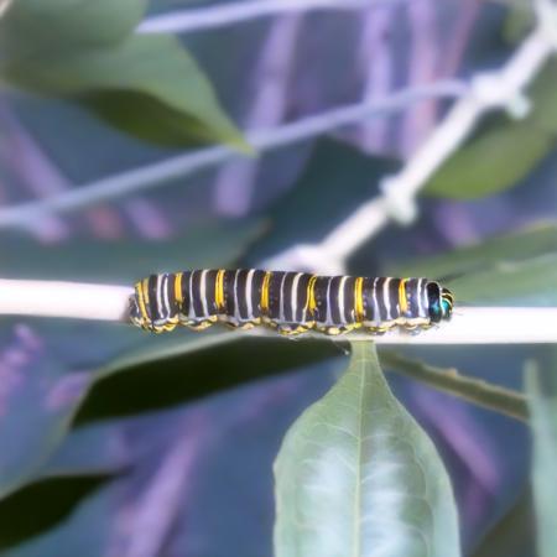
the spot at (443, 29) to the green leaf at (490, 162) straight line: 1.1 inches.
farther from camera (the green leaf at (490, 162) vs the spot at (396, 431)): The green leaf at (490, 162).
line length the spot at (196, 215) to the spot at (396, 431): 3.2 inches.
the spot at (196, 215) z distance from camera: 7.4 inches.
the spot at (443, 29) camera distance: 7.7 inches.
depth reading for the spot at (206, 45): 7.2 inches.
